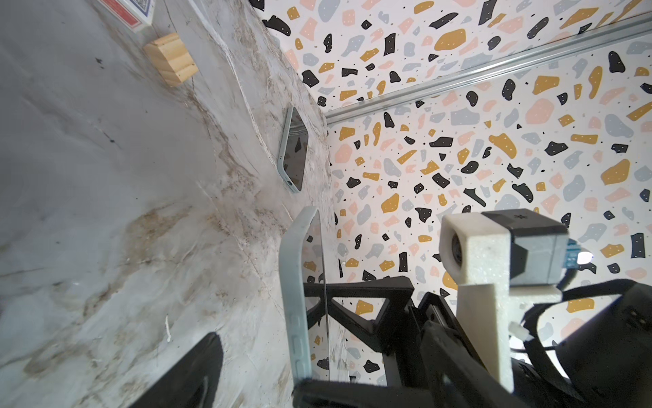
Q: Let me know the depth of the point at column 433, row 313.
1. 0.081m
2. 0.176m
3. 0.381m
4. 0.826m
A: 2
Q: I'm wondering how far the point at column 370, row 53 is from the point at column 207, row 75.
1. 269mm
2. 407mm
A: 2
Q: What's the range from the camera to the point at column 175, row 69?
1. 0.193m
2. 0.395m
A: 1
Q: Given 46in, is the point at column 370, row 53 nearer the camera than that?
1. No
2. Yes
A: 2
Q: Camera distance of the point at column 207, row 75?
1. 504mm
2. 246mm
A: 2
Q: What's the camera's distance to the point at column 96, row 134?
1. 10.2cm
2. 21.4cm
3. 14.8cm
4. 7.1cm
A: 3
